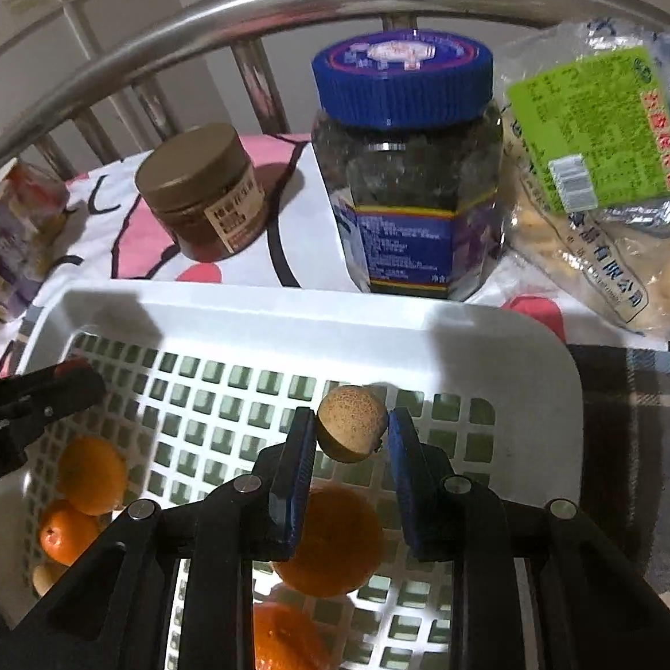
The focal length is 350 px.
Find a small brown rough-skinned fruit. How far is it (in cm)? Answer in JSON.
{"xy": [350, 425], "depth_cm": 11.6}
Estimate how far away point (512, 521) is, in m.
0.064
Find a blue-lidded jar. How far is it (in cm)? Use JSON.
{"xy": [405, 184], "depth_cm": 11.0}
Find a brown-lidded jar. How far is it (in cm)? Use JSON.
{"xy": [203, 194], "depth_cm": 17.8}
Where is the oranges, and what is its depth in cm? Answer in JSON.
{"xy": [330, 539], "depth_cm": 9.4}
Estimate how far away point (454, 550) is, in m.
0.060
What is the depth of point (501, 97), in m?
0.116
